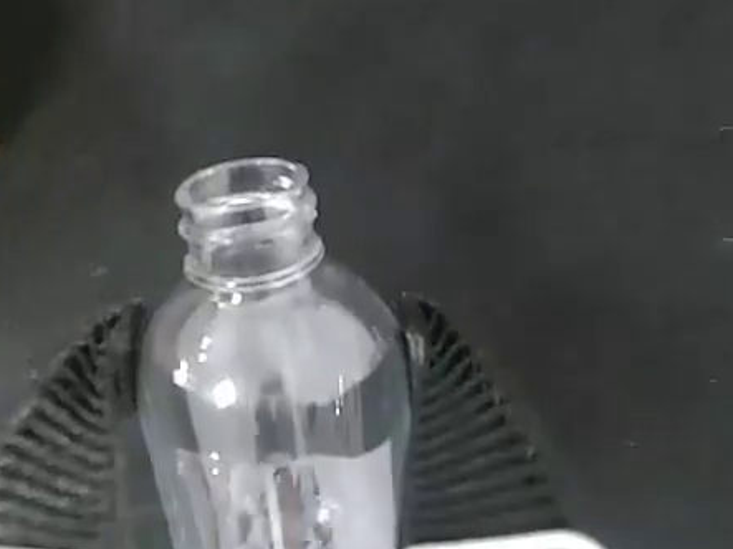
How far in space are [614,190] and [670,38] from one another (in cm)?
3.6

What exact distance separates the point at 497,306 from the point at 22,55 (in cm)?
12.3

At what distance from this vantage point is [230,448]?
112 mm

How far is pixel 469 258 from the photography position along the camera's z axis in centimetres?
18.0

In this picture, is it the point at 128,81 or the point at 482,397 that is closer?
the point at 482,397

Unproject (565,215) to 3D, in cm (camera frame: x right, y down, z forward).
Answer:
(4.6, -1.4, 18.0)

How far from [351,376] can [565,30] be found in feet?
0.333

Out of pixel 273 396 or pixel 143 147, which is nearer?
pixel 273 396

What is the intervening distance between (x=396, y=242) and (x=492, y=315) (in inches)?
1.16

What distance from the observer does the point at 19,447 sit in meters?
0.093

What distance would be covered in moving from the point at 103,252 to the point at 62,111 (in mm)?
33

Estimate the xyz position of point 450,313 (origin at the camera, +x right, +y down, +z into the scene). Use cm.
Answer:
(2.0, 0.9, 18.2)

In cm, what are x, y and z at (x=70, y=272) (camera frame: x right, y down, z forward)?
(-6.8, 0.0, 16.8)

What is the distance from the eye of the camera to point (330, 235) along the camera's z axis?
0.571 ft

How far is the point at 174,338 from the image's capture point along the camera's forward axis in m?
0.114

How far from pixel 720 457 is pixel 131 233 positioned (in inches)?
6.05

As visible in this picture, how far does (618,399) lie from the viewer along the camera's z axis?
0.192 metres

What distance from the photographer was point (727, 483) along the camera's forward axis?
20.0 centimetres

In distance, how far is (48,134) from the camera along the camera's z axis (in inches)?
6.34

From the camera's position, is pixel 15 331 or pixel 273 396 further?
pixel 15 331

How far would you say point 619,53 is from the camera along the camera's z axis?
173mm
